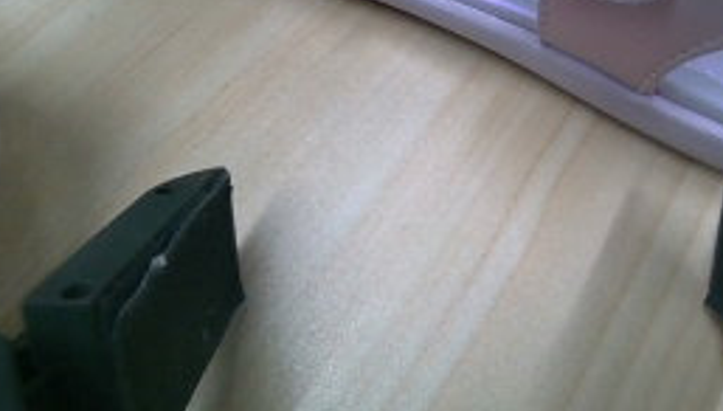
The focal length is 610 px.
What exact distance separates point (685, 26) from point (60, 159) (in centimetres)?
11.1

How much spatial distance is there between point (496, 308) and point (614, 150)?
0.038 meters

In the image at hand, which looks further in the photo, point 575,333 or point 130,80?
point 130,80

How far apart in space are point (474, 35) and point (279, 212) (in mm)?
51

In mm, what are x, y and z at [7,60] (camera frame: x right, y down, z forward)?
(-73, -30, 130)

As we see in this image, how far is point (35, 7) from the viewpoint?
0.445 feet

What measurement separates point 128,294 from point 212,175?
24 mm

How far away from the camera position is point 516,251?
0.103 m

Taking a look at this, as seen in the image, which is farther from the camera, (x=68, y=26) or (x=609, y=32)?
(x=68, y=26)

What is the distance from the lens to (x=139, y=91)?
124 mm

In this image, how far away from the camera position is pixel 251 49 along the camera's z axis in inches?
4.97

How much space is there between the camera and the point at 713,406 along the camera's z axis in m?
0.090

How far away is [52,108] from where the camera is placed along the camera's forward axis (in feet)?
0.407

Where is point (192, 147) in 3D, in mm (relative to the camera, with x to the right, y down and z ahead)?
(-32, -11, 118)

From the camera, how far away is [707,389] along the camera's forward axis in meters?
0.091

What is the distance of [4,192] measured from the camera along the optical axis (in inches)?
4.60

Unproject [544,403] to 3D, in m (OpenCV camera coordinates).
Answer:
(0.028, 0.030, 0.093)

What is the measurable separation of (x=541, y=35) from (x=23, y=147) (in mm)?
99

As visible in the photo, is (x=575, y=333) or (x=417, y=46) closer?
(x=575, y=333)

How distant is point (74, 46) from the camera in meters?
0.130

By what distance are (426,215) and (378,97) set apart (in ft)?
0.088
